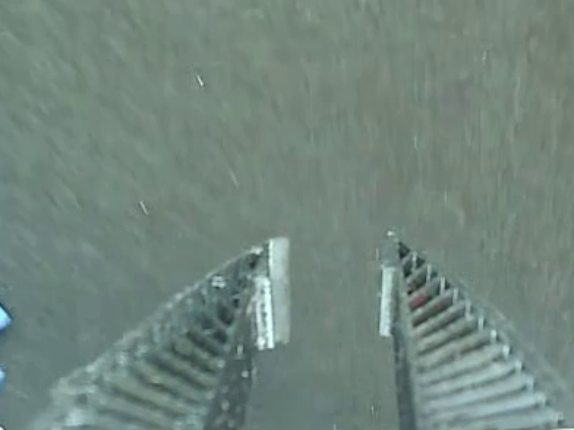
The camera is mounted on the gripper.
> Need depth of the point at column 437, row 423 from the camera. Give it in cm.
Approximately 8.5 centimeters.
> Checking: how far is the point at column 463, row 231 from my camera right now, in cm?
Roughly 21.7 centimeters.
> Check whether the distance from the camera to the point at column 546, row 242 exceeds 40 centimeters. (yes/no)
No.
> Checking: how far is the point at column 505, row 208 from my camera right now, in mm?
It's 212 millimeters away.
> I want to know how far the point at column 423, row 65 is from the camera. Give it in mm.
193 millimeters from the camera.
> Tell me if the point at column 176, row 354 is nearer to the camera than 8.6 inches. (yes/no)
Yes.
